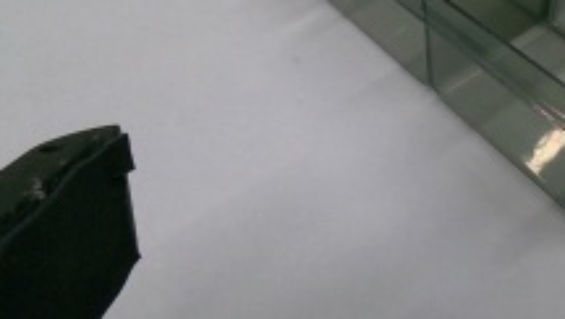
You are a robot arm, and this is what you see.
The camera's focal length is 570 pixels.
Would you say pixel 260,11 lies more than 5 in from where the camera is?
Yes.
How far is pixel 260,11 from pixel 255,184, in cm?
I get 7.5 cm.
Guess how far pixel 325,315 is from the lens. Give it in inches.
Maybe 5.4 in.
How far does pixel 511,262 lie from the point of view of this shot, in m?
It's 0.133 m away.
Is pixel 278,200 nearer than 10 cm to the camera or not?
No.
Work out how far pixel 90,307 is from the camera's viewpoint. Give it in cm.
It's 8.6 cm away.
